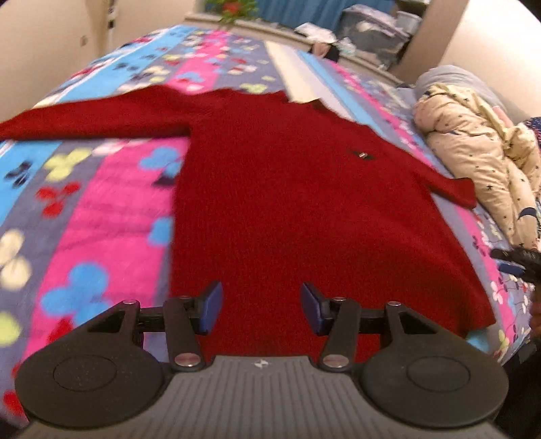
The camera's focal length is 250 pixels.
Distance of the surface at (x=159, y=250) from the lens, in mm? 220 millimetres
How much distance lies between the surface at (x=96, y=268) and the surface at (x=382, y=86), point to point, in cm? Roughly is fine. 183 centimetres
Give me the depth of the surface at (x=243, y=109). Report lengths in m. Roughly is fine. 0.42 metres
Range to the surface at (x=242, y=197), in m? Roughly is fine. 0.28 metres
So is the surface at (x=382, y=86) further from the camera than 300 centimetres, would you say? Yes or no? No
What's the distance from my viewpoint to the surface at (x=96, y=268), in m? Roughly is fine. 0.19 metres
